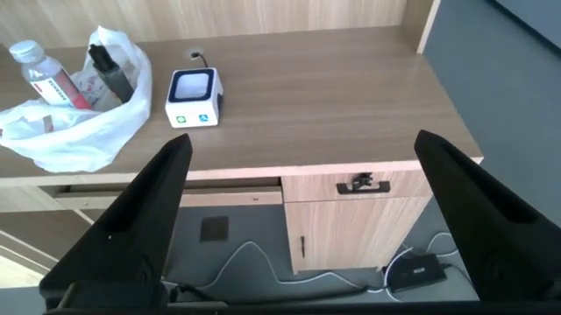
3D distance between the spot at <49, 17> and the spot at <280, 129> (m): 0.658
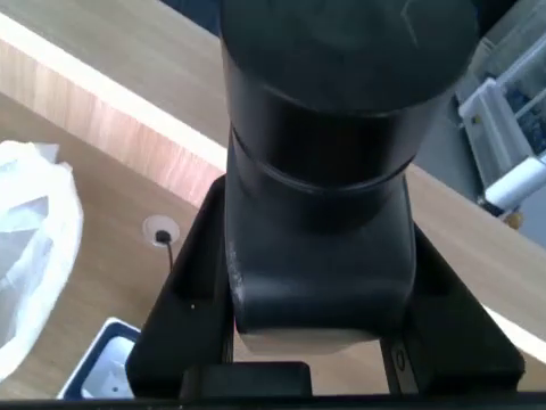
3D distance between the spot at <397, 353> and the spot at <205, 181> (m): 0.430
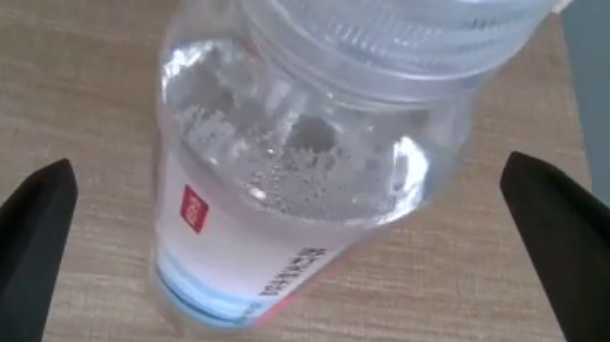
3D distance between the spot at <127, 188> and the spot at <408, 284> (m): 0.141
